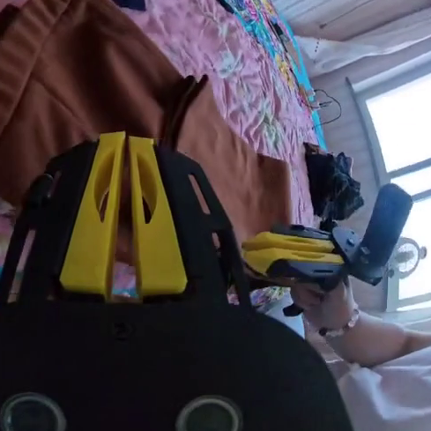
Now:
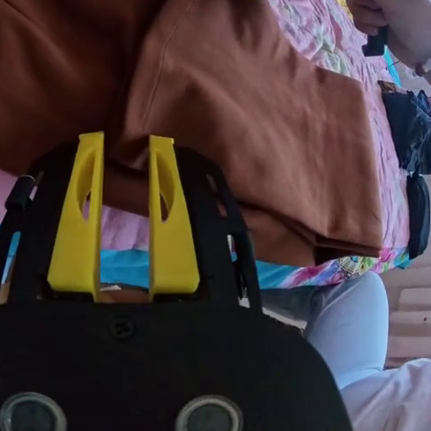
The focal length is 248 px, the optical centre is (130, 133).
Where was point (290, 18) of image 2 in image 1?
[243, 97]
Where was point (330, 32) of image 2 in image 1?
[271, 104]
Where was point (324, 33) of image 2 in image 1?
[267, 107]
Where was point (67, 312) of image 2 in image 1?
on the gripper
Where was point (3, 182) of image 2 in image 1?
hidden
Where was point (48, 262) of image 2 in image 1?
on the gripper
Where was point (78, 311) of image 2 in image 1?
on the gripper
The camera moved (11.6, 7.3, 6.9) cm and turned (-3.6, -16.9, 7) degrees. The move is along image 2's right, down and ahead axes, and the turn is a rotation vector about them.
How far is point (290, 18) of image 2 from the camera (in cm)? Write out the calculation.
Match in image 1: (243, 97)
Lens distortion: too large to triangulate
Estimated depth: about 46.2 cm
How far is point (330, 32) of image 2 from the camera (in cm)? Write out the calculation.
Match in image 1: (271, 104)
Lens distortion: too large to triangulate
Estimated depth: about 54.1 cm
